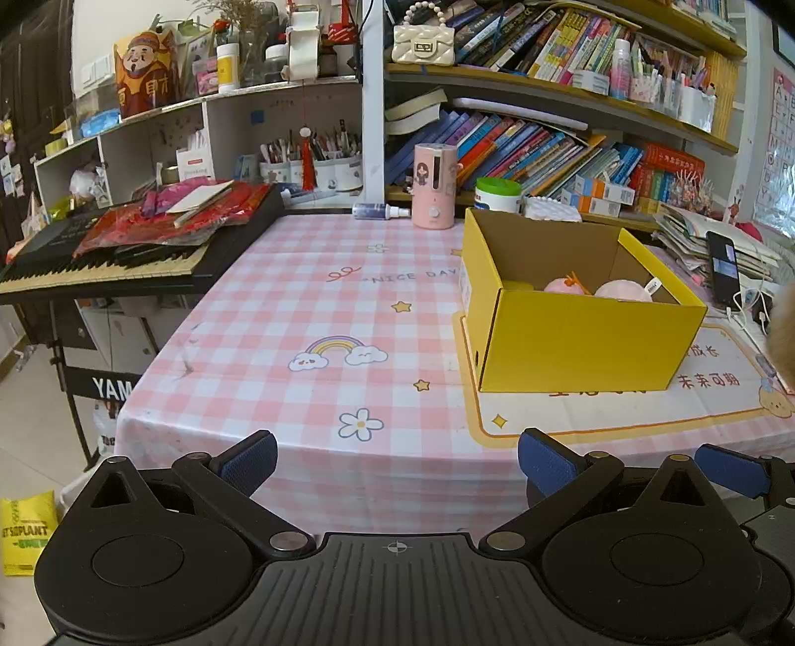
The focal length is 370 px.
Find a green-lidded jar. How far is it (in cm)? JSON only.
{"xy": [497, 194], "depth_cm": 64.6}
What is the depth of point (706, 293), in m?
0.569
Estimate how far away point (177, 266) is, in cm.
56.0
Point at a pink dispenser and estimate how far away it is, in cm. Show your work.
Location: (435, 186)
Endpoints: (412, 185), (456, 187)
Size in the image = sqrt((456 - 412)^2 + (187 - 185)^2) = 44 px
Physical size: about 8.3 cm
Depth = focal length * physical size / size in the image = 370 * 8.3 / 44 = 69.8 cm
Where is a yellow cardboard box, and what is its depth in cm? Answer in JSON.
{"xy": [587, 342], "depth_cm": 31.8}
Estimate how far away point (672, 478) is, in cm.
7.3
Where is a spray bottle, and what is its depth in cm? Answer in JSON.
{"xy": [379, 211], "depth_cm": 73.1}
